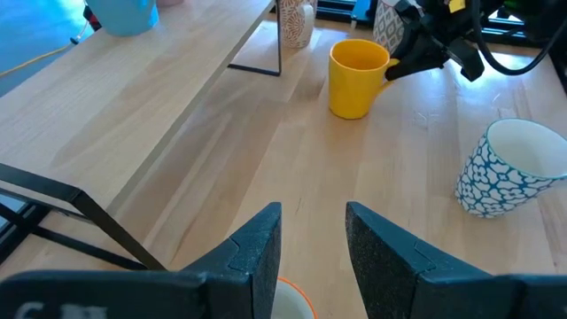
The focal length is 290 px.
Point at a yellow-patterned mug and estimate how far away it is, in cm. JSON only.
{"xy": [361, 61], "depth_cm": 46.8}
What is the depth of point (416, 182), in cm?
40.2
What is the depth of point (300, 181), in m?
0.406
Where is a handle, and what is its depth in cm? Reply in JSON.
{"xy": [394, 61], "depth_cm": 43.3}
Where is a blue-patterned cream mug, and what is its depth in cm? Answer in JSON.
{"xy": [532, 145], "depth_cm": 32.2}
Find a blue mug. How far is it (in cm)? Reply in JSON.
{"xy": [127, 17], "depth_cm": 35.2}
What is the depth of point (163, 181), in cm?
40.8
